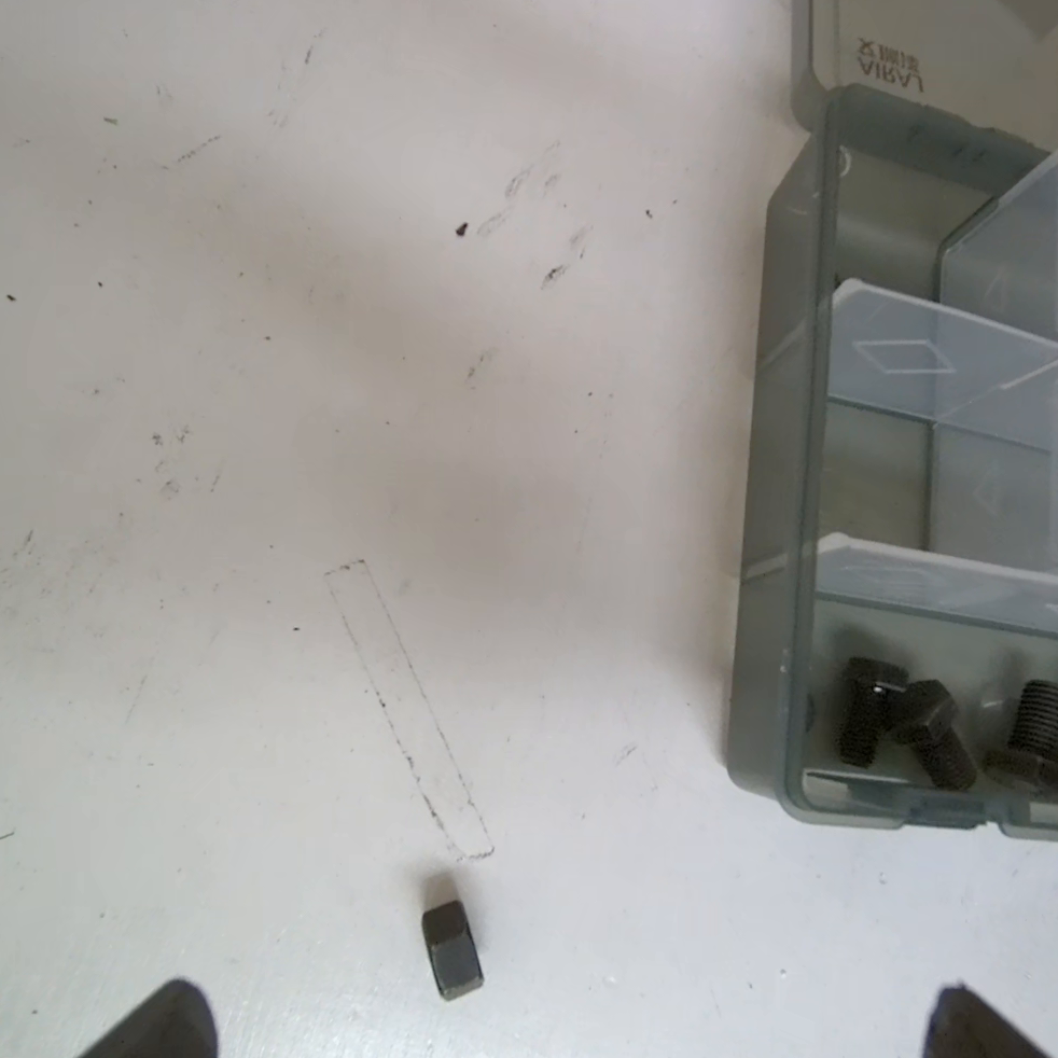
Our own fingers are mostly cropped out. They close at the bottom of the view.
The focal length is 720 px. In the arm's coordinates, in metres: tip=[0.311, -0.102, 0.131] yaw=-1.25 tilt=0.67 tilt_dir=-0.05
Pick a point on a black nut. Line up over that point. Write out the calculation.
Black nut: pixel (453, 952)
Spot straight below the gripper: (456, 869)
Offset right in the picture ≈ -0.003 m
Offset up in the picture ≈ -0.018 m
Picture right, in the arm's axes = (cos(yaw), sin(yaw)) = (cos(-1.25), sin(-1.25)) = (0.315, -0.949)
Picture up, in the arm's axes = (-sin(yaw), cos(yaw)) = (0.949, 0.315)
Move = offset right · picture right + offset up · picture up = -0.003 · (0.315, -0.949) + (-0.018) · (0.949, 0.315) = (-0.018, -0.003) m
Goal = tip + move = (0.311, -0.102) + (-0.018, -0.003) = (0.293, -0.105) m
Length of the move = √((-0.018)² + (-0.003)²) = 0.018 m
Lined up before the move (within 0.02 m)? 0.018 < 0.02, so yes
